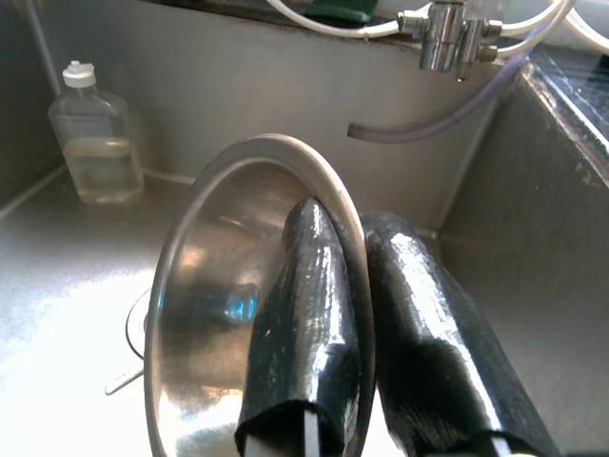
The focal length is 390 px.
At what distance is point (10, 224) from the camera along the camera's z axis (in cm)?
45.8

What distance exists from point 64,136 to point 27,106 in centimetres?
5.8

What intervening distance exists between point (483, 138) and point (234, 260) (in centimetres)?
35.0

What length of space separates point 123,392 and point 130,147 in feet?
0.93

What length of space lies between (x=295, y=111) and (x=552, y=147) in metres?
0.27

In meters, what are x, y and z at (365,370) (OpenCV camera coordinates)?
(0.011, 0.026, 0.067)

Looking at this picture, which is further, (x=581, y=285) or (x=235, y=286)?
(x=581, y=285)

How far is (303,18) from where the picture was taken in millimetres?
360

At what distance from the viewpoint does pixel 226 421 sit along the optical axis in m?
0.15

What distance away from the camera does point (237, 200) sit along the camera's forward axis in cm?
15.8

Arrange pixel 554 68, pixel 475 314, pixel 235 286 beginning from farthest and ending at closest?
1. pixel 554 68
2. pixel 235 286
3. pixel 475 314

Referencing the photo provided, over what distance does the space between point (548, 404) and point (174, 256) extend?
22.2 centimetres

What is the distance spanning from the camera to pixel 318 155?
101 millimetres

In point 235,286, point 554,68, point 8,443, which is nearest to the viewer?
point 235,286

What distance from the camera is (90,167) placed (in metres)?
0.48

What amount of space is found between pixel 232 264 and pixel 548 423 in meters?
0.20

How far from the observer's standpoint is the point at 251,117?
0.47 m

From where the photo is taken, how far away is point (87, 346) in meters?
0.36

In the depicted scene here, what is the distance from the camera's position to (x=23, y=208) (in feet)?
1.54

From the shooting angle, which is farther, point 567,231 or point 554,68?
point 554,68

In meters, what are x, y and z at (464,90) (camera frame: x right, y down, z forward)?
(0.167, -0.138, 0.395)

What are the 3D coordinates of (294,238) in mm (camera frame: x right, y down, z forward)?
(-2, 3, 77)

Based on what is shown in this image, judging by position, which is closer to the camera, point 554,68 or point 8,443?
point 8,443
